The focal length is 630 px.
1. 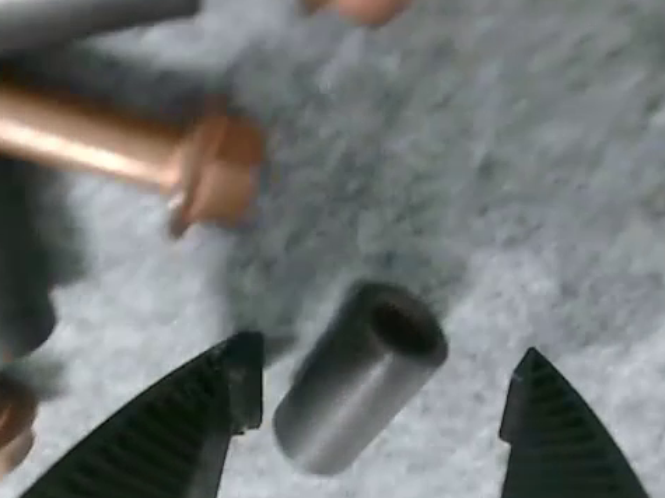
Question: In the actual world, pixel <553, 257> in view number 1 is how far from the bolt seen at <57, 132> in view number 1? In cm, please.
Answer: 8.0 cm

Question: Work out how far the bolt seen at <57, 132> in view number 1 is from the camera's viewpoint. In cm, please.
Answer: 7.8 cm

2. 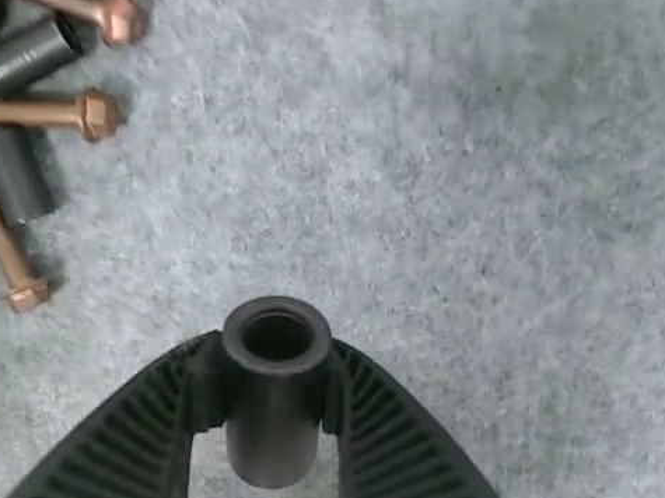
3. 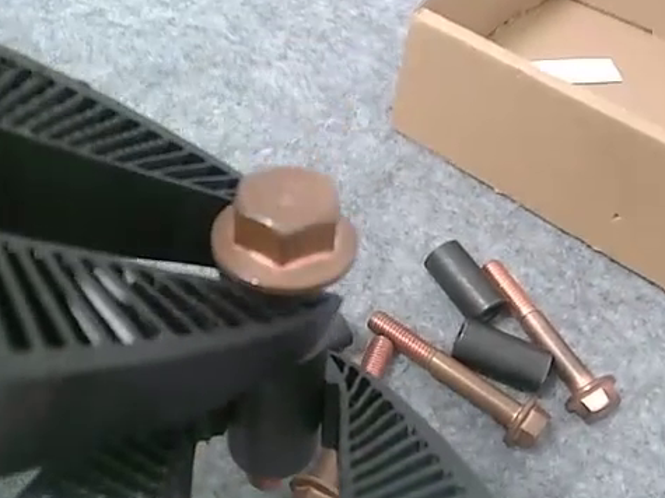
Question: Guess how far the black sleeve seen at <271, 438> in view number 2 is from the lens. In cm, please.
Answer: 12.4 cm

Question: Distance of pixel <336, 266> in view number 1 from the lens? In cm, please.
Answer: 10.8 cm

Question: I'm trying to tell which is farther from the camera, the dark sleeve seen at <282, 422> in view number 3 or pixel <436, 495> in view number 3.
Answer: The dark sleeve seen at <282, 422> in view number 3

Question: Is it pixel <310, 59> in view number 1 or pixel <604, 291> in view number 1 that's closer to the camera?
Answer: Pixel <310, 59> in view number 1

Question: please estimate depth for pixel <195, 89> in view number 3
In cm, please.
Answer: 33.5 cm

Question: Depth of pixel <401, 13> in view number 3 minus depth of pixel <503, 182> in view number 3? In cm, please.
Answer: 9.2 cm

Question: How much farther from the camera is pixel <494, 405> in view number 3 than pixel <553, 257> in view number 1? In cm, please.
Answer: 12.2 cm

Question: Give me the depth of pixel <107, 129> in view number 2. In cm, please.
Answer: 22.8 cm

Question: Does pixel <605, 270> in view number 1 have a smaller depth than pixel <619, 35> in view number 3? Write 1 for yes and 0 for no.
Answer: 1

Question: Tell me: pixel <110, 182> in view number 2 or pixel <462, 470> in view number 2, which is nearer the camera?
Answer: Pixel <462, 470> in view number 2

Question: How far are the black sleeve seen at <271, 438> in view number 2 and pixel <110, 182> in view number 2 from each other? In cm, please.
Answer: 15.6 cm

